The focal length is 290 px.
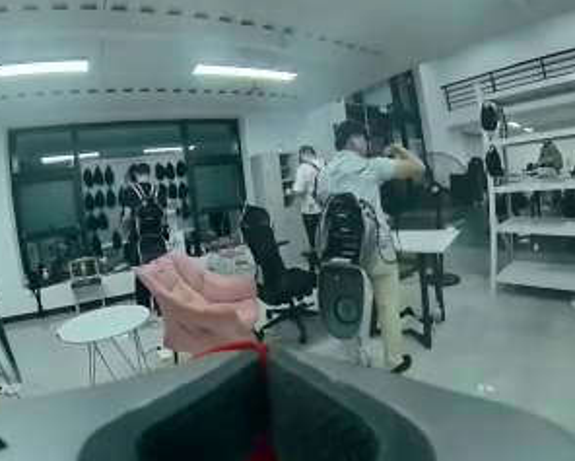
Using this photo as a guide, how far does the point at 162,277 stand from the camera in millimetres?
1906

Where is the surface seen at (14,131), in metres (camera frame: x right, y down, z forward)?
(-3.753, -1.319, 2.944)

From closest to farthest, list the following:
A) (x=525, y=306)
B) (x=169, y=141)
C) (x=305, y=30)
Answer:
(x=525, y=306) < (x=305, y=30) < (x=169, y=141)

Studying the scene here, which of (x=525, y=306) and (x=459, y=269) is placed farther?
(x=459, y=269)

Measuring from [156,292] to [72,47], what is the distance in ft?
8.200

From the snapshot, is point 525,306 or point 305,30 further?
point 305,30

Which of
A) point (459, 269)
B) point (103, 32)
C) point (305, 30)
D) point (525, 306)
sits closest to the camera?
point (103, 32)

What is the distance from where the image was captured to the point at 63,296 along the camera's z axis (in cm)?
324.8

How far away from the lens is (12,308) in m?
2.866

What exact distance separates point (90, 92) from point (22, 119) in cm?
105.3

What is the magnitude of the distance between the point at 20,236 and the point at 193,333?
335.9cm

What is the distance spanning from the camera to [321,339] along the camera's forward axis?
2.306 metres

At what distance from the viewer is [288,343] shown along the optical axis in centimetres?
228.6

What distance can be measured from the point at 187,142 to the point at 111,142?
1.187 meters

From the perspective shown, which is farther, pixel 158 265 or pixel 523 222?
pixel 523 222

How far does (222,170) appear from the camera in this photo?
476.2 centimetres

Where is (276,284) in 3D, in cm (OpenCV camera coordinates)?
(-8.1, 42.4, 227.0)

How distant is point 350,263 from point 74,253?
385.9 cm

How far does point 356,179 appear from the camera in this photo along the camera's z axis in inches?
62.44

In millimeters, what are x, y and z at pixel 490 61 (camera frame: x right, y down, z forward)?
(5588, -4432, 6410)

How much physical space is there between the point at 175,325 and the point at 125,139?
340.3 cm

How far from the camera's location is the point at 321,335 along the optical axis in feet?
7.736

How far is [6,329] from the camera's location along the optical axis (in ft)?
8.695
